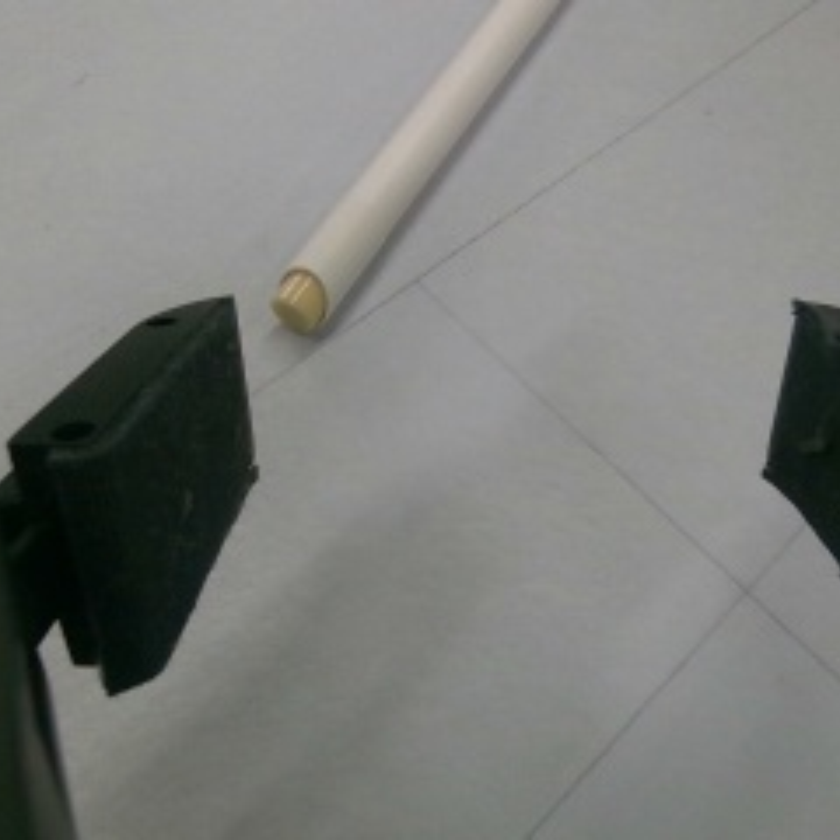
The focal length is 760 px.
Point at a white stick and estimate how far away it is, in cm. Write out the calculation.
Location: (341, 250)
Opposite edges: (389, 138), (433, 172)
Size in the image = sqrt((433 - 389)^2 + (172 - 138)^2) = 56 px
Actual size: about 1.2 cm
Depth = focal length * actual size / size in the image = 760 * 1.2 / 56 = 16.3 cm
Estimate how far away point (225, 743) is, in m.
0.122
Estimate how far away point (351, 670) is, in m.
0.128
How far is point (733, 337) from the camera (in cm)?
16.5
